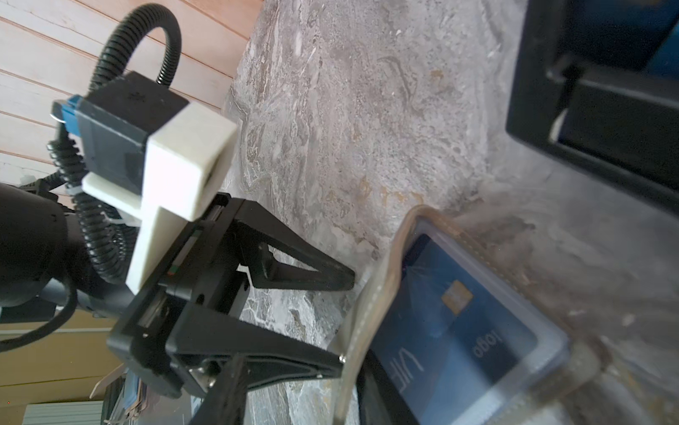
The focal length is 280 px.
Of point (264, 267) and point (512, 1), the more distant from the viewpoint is point (264, 267).
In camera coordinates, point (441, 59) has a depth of 167 millimetres.
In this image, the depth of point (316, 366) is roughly 134 millimetres.
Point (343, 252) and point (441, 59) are 124 millimetres apart.
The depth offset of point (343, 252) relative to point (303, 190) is -48 millimetres.
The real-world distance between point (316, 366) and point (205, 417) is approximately 76 millimetres.
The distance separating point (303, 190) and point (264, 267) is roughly 83 millimetres.
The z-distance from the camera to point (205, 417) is 64 millimetres.
